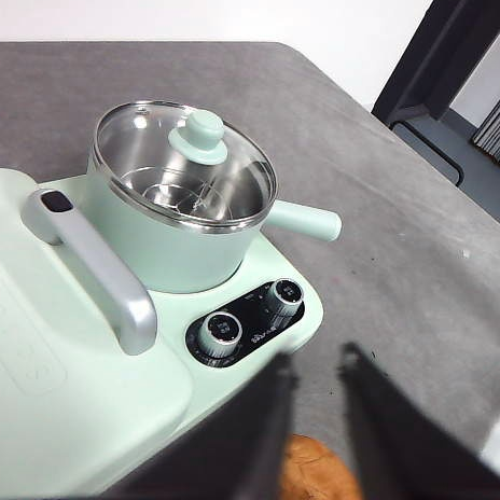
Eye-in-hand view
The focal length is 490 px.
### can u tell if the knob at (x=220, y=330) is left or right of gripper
Easy: left.

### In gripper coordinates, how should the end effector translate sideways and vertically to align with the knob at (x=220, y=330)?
It's 8.1 cm to the left and 13.7 cm down in the gripper's frame.

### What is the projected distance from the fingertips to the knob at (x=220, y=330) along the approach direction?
Approximately 24.5 cm.

